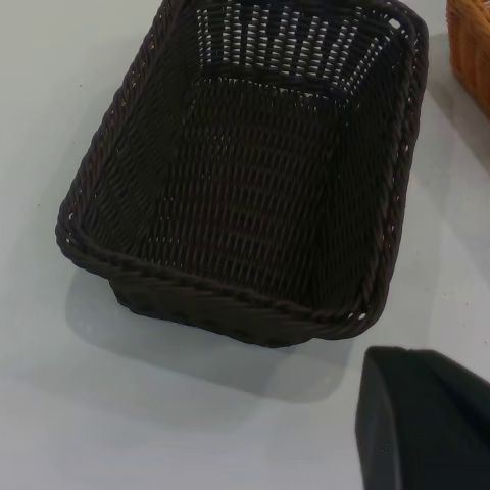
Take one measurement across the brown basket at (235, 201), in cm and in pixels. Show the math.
Real size ≈ 20.4 cm
Edge pixels: (96, 134), (406, 186)
Size in pixels = √((406 − 96)² + (186 − 134)²) = 314 px
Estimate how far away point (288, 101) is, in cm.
57.2
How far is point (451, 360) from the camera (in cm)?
44.6
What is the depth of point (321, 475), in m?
0.404
